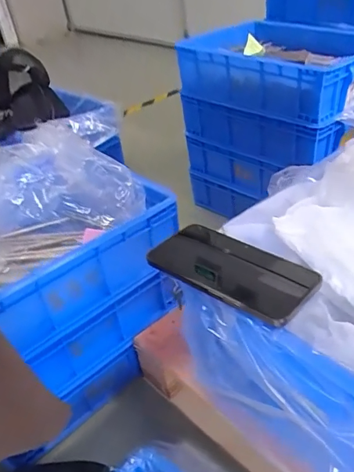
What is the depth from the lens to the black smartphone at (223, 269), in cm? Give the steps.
Edge pixels: (167, 238), (303, 304)
Actual span parallel to the image plane: about 14.4 cm
Span in pixels = sqrt((303 - 167)^2 + (304 - 238)^2) = 151 px
Focal length: about 420 px
Distance from the camera = focal length * actual span / span in pixels = 420 * 14.4 / 151 = 40.1 cm
